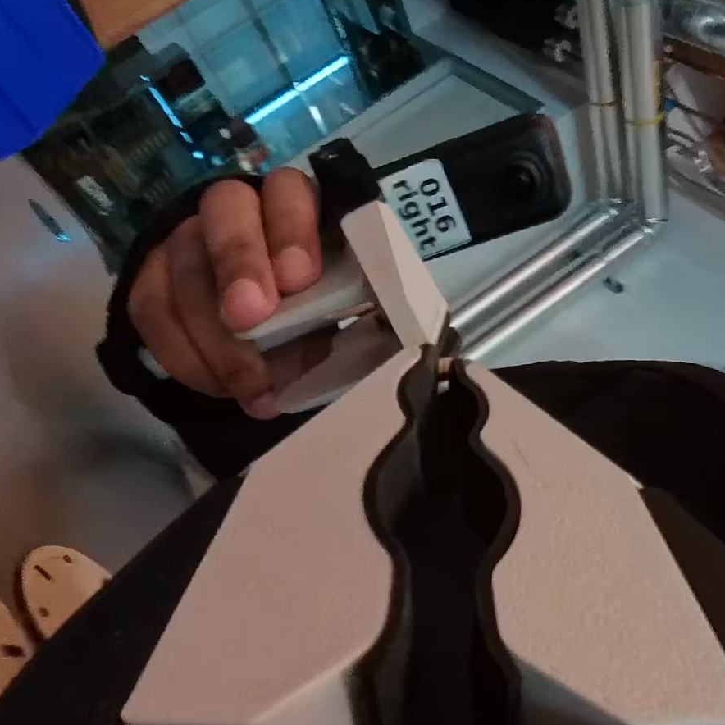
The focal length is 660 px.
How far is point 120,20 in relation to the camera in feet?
8.402

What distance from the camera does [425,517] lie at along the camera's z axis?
35.4 centimetres

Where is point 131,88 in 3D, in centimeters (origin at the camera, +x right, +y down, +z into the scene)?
(-149.7, -183.2, 507.4)

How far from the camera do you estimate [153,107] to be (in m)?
5.177

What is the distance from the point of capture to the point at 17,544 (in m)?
0.210

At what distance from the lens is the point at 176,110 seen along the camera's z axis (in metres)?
5.397

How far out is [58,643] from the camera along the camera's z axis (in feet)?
0.249

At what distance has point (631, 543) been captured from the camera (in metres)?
0.079

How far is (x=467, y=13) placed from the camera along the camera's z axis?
418.5cm

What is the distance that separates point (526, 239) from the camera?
348.4 cm
